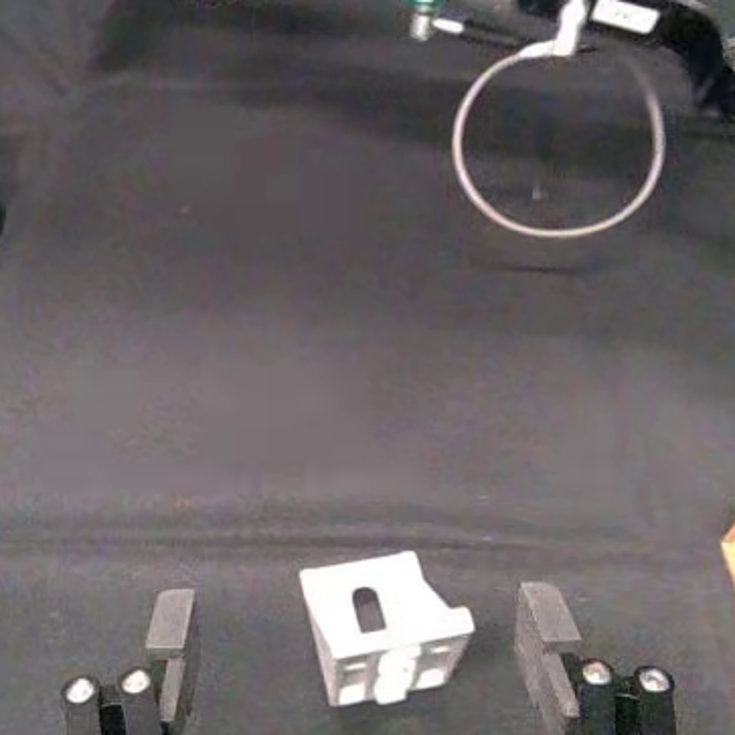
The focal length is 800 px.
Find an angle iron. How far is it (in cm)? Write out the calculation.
Location: (385, 628)
Endpoints: (316, 643), (465, 607)
Apparent span = √((465 - 316)² + (643 - 607)²) = 153 px
Real span ≈ 3.9 cm
Depth = focal length × real span / apparent span = 800 × 3.9 / 153 = 20.4 cm
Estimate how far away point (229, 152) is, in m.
0.390
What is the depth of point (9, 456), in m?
0.271
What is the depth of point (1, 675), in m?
0.223
